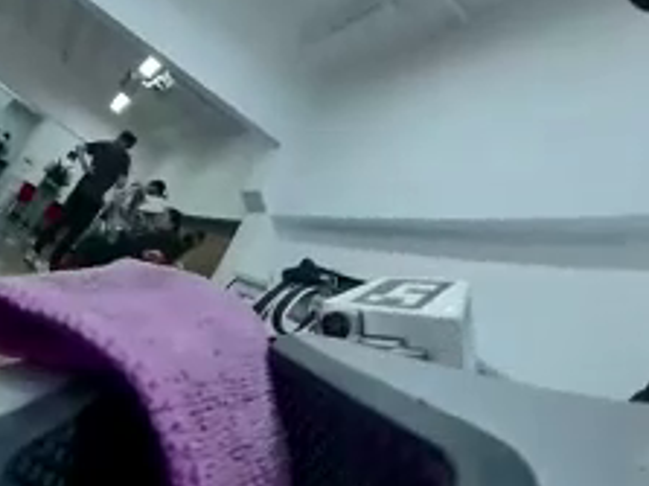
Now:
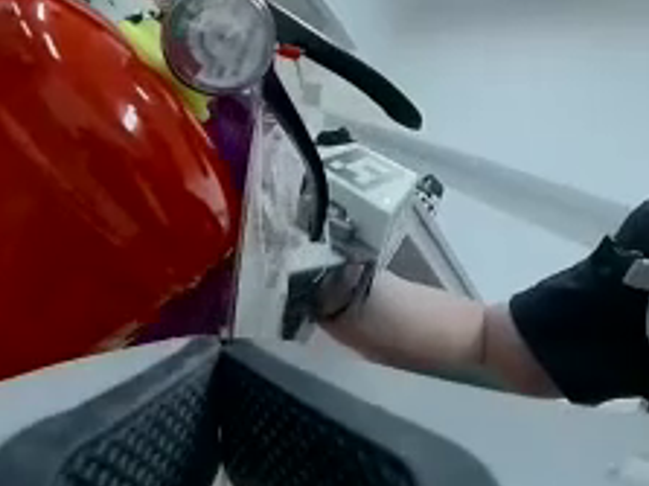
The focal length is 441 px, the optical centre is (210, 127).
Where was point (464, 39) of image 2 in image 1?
[376, 105]
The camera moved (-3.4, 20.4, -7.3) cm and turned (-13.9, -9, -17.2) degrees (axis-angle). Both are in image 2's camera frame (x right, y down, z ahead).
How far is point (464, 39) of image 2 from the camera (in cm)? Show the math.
Match in image 1: (376, 105)
Lens distortion: too large to triangulate
Estimated depth ~ 299.2 cm
